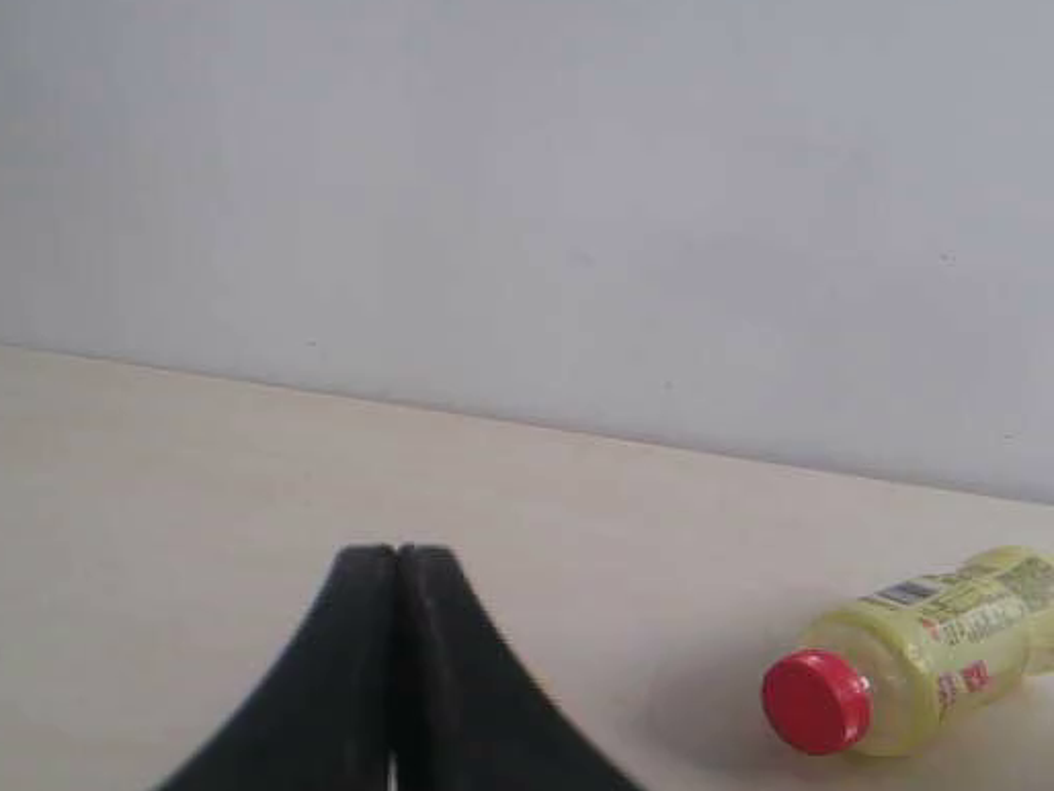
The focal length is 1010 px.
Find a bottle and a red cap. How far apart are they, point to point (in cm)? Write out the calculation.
Bottle: at (927, 648), depth ≈ 43.7 cm
Red cap: at (815, 693), depth ≈ 42.3 cm
Difference in the image plane ≈ 5.6 cm
Depth difference = 43.7 − 42.3 = 1.4 cm
Distance = √(difference in the image plane² + depth difference²) = √(5.6² + 1.4²) = 5.8 cm
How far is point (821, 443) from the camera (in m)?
0.707
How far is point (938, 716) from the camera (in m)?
0.438
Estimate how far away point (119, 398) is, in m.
0.660
